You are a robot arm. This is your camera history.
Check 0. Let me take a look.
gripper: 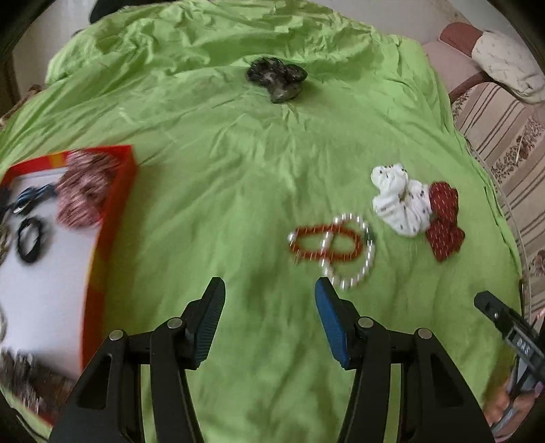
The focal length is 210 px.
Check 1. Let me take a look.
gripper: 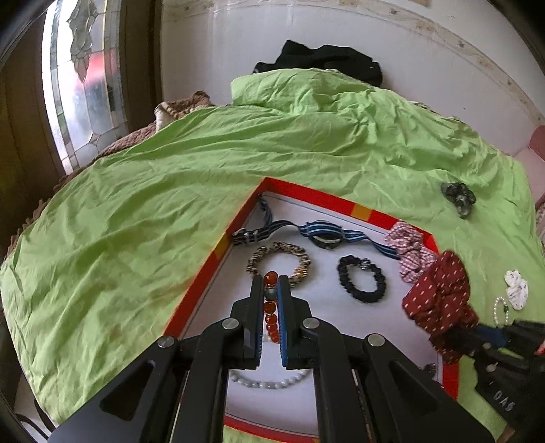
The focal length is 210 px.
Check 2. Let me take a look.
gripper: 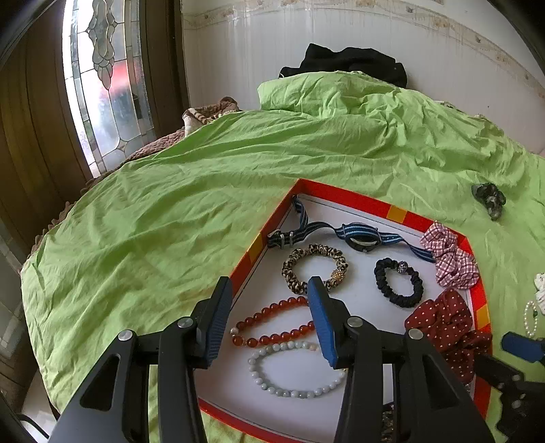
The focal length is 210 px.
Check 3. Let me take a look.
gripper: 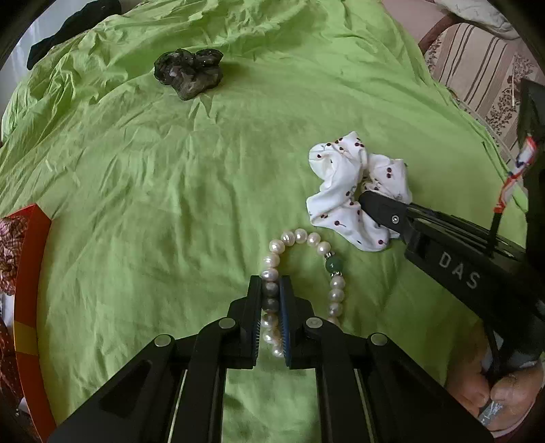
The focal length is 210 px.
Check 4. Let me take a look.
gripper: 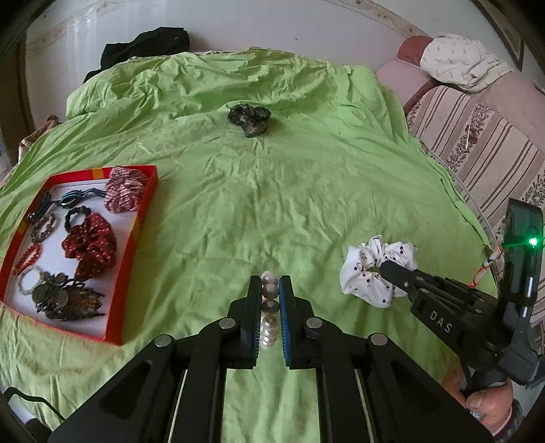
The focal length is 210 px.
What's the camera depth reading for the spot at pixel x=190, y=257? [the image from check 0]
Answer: 0.148 m.
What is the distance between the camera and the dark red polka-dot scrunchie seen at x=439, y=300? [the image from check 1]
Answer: 0.113 m.
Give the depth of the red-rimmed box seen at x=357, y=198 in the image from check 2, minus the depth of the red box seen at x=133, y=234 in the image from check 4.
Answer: 0.044 m.
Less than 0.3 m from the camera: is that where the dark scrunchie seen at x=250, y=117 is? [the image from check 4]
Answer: No.
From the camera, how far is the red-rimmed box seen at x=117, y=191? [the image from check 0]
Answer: 0.141 m.
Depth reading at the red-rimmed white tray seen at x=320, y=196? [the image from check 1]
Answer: 0.274 m.
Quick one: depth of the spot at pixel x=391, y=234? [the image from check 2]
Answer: 0.222 m.
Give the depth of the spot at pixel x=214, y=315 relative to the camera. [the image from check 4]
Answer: 0.188 m.
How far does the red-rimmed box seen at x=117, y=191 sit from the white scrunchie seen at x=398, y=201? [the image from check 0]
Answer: 0.274 m.
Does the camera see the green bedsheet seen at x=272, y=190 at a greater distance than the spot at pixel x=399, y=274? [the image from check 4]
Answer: Yes.
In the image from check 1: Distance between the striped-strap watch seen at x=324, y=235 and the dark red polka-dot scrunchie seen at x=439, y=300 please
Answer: 0.148 m.
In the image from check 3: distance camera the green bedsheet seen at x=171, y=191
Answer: 0.143 m.
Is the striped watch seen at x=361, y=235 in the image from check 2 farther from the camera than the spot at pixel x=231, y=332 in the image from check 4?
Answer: Yes.
